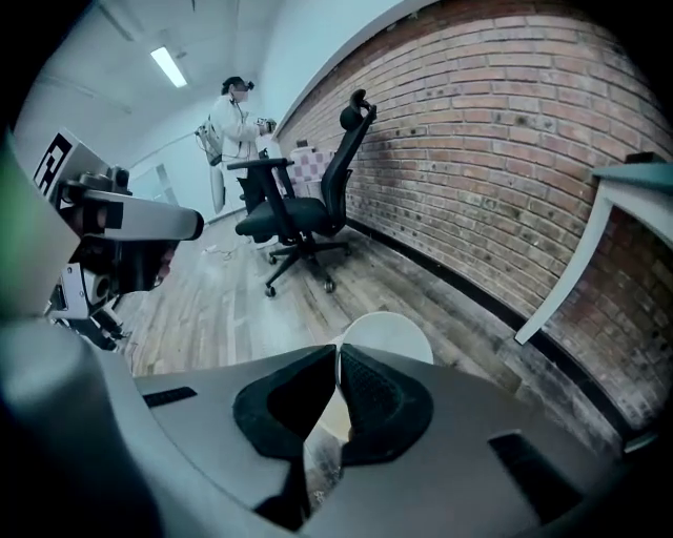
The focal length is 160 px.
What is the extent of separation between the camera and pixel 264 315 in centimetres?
83.8

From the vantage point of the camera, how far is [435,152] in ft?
1.926

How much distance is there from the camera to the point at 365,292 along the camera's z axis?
0.886m

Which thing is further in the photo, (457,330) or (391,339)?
(457,330)

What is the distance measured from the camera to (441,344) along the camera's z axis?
57.4cm

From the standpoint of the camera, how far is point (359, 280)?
0.977 meters

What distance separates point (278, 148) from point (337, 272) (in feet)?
11.379

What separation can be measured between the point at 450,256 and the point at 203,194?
447.8 centimetres

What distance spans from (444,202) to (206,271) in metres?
2.036

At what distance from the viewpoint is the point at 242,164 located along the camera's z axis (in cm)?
48.2

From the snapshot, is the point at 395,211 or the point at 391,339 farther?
the point at 395,211

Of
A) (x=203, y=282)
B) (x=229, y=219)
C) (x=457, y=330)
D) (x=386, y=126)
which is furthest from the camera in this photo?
(x=229, y=219)

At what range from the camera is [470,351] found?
0.511 meters

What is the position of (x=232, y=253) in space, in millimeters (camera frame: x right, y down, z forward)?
(-1184, -160, 1579)

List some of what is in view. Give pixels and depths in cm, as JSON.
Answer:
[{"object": "cup", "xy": [386, 334], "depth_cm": 11.9}]

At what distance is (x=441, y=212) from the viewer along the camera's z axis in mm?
718

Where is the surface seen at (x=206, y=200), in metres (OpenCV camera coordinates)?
(-3.033, -1.558, 2.855)

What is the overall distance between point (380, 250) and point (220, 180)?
1.470 metres
